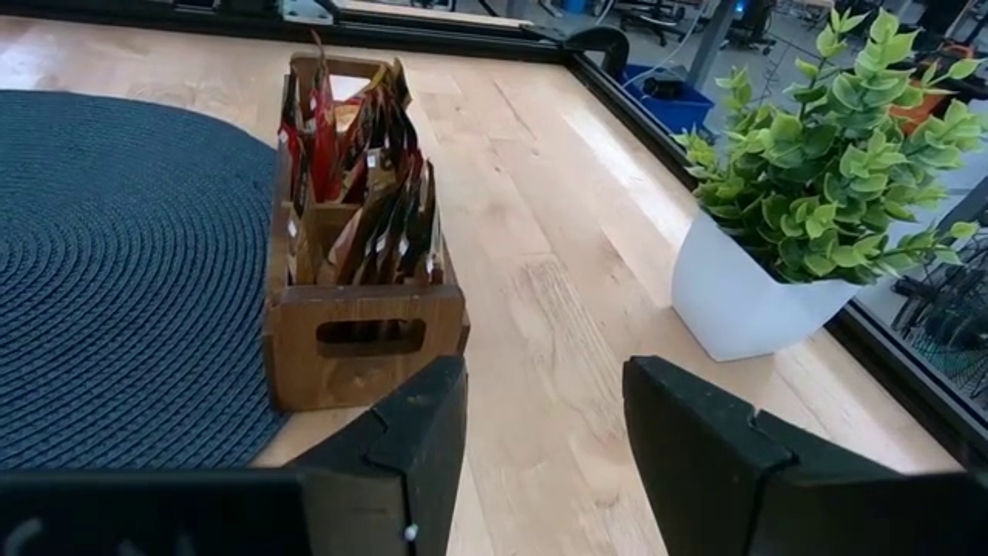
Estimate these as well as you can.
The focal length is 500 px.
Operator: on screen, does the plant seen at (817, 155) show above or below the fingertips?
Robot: above
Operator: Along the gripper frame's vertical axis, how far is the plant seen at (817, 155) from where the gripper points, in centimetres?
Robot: 3.3 centimetres up
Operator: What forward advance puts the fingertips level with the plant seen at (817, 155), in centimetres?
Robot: 11.1 centimetres
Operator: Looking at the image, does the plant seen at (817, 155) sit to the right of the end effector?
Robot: yes
